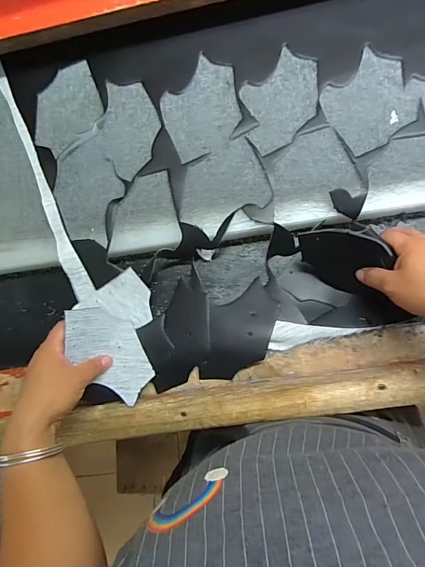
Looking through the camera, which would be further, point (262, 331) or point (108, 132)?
point (108, 132)

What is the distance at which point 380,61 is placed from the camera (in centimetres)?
47.7

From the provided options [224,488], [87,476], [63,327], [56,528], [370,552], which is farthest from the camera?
[87,476]

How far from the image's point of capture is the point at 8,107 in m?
0.541

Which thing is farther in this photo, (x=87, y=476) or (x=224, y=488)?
(x=87, y=476)

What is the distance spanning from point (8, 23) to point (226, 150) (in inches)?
12.82

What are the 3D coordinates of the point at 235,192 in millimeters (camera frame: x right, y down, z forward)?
(31, -121, 481)

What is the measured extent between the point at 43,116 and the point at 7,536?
519 mm

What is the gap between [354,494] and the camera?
0.691ft

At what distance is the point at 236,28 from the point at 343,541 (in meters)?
0.580

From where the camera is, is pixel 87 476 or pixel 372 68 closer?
pixel 372 68

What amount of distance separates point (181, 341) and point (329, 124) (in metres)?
0.342

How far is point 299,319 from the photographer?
0.463 m

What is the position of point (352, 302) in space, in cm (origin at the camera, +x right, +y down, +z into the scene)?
(17.9, 2.4, 46.5)

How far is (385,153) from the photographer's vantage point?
0.462m

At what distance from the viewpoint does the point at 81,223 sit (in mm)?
500

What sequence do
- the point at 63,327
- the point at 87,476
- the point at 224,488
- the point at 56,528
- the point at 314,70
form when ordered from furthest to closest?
the point at 87,476 → the point at 314,70 → the point at 63,327 → the point at 56,528 → the point at 224,488

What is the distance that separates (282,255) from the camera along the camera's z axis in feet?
1.610

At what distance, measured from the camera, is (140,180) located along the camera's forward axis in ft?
1.643

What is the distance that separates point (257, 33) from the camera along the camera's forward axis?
501mm

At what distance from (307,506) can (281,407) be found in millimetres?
211

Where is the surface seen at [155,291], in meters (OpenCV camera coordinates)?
(-0.079, 0.011, 0.505)

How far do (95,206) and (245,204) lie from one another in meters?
0.207
